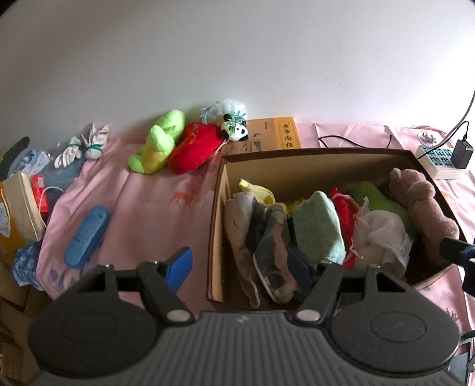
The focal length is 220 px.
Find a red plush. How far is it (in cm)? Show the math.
Location: (202, 139)
Opposite edges: (181, 141), (210, 157)
Size in pixels = √((210 - 181)² + (157 - 141)²) = 33 px
True size ≈ 7.4 cm
Distance from the camera = focal length × true size / size in pixels = 220 × 7.4 / 33 = 49.3 cm
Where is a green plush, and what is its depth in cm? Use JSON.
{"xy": [164, 136], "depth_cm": 44.3}
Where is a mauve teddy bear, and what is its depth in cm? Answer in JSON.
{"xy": [409, 188], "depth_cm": 24.1}
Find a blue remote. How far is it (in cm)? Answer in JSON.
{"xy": [89, 233], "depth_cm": 36.4}
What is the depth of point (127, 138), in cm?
59.9
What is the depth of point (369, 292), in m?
0.07
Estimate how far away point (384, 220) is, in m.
0.23
